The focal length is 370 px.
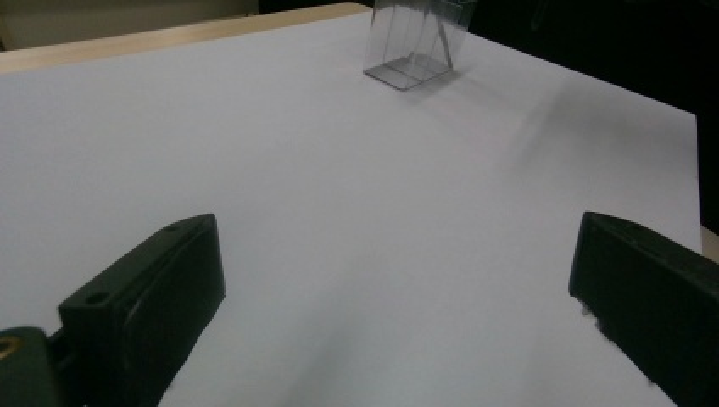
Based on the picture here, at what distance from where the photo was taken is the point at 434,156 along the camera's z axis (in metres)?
0.313

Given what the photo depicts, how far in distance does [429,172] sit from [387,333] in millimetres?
150

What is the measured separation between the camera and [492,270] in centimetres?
22.6

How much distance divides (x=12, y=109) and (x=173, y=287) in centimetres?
29.6

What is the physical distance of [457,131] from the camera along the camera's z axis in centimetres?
35.5

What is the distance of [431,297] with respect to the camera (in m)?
0.203

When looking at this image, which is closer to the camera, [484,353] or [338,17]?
[484,353]

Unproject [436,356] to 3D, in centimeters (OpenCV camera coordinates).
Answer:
(3.7, 7.4, 17.7)

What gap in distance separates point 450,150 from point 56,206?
0.281m

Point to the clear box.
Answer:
(416, 46)

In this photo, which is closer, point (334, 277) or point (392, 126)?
point (334, 277)

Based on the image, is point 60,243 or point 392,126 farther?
point 392,126

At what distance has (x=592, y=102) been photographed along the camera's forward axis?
47.8 centimetres

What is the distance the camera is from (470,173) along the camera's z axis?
30.3 cm

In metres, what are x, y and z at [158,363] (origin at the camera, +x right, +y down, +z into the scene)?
(-0.035, 0.028, 0.064)

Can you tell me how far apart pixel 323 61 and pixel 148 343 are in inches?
16.10

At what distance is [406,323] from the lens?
0.188 m

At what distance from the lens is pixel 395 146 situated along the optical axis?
31.4cm
